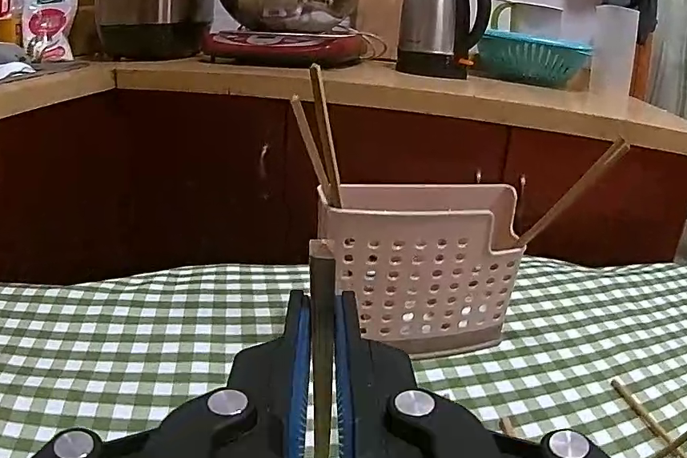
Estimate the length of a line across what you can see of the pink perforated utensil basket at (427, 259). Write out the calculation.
Real span: about 15.4 cm
Edge pixels: (421, 185), (421, 355)
Apparent span = 355 - 185 = 170 px
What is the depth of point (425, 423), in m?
0.074
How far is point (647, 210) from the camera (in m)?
0.715
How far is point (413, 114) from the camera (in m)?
0.765
